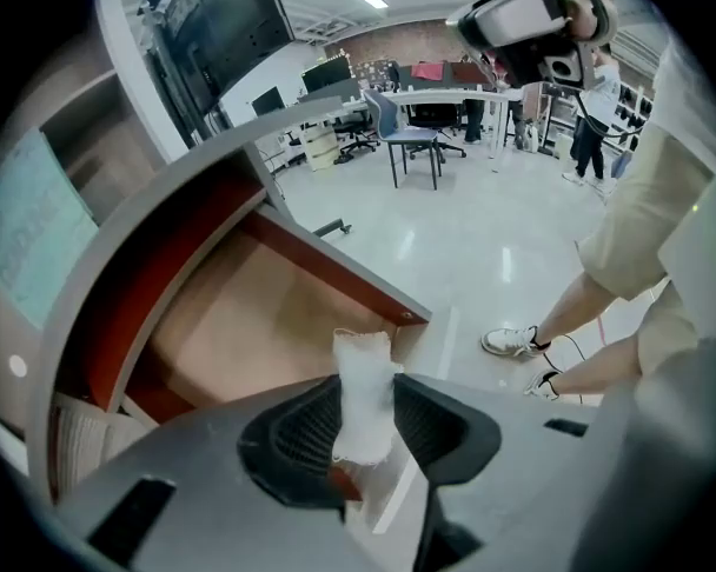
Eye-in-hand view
Input: How do the spot at pixel (x=477, y=201) and the bare wooden drawer floor at (x=239, y=325) compare, which is closer to the camera?
Output: I'd say the bare wooden drawer floor at (x=239, y=325).
Input: the depth at the spot at pixel (x=484, y=148)? A rough figure will do.
Output: Somewhere near 1.80 m.
Input: nearer the camera? the spot at pixel (x=462, y=158) or the spot at pixel (x=417, y=384)
Output: Should be the spot at pixel (x=417, y=384).
Input: Given 0.1 m, is the spot at pixel (x=240, y=254) nearer the camera than that? (Y/N)
Output: N.
Input: Need depth of the spot at pixel (x=390, y=392) from the camera. A rough figure will do.
Output: It's 0.09 m away.
